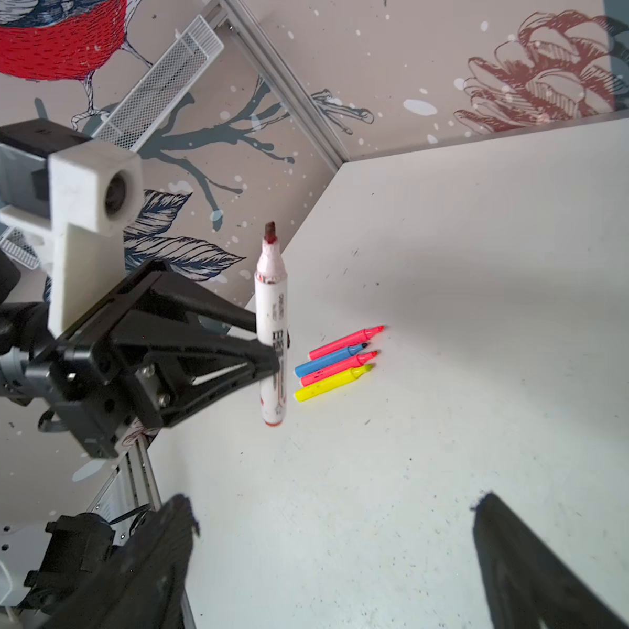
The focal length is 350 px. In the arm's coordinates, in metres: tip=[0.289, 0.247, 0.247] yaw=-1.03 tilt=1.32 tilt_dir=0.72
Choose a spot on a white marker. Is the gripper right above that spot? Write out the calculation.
White marker: at (271, 273)
Where the gripper would land: (540, 613)
Error right in the image: about -0.022 m
Error up in the image: about 0.094 m
Image right, in the arm's axes = (cos(yaw), sin(yaw)) = (cos(-1.03), sin(-1.03)) = (0.515, -0.857)
Image up, in the arm's axes = (-sin(yaw), cos(yaw)) = (0.857, 0.515)
Move = error right * image right + error up * image up = -0.022 * (0.515, -0.857) + 0.094 * (0.857, 0.515) = (0.069, 0.067) m
Target = tip + move = (0.289, 0.247) + (0.069, 0.067) = (0.358, 0.314) m
Length of the move = sqrt(0.069^2 + 0.067^2) = 0.096 m
Lined up (within 0.02 m)? 0.096 >= 0.02, so no
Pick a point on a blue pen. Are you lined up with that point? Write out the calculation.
Blue pen: at (331, 359)
Where the gripper would land: (540, 613)
Error right in the image: about -0.158 m
Error up in the image: about 0.259 m
Image right, in the arm's axes = (cos(yaw), sin(yaw)) = (cos(-1.03), sin(-1.03)) = (0.515, -0.857)
Image up, in the arm's axes = (-sin(yaw), cos(yaw)) = (0.857, 0.515)
Move = error right * image right + error up * image up = -0.158 * (0.515, -0.857) + 0.259 * (0.857, 0.515) = (0.141, 0.269) m
Target = tip + move = (0.289, 0.247) + (0.141, 0.269) = (0.430, 0.516) m
Length of the move = sqrt(0.141^2 + 0.269^2) = 0.304 m
Lined up (within 0.02 m)? 0.304 >= 0.02, so no
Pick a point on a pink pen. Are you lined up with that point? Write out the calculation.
Pink pen: at (358, 337)
Where the gripper would land: (540, 613)
Error right in the image: about -0.113 m
Error up in the image: about 0.273 m
Image right, in the arm's axes = (cos(yaw), sin(yaw)) = (cos(-1.03), sin(-1.03)) = (0.515, -0.857)
Image up, in the arm's axes = (-sin(yaw), cos(yaw)) = (0.857, 0.515)
Move = error right * image right + error up * image up = -0.113 * (0.515, -0.857) + 0.273 * (0.857, 0.515) = (0.176, 0.237) m
Target = tip + move = (0.289, 0.247) + (0.176, 0.237) = (0.465, 0.484) m
Length of the move = sqrt(0.176^2 + 0.237^2) = 0.295 m
Lined up (within 0.02 m)? 0.295 >= 0.02, so no
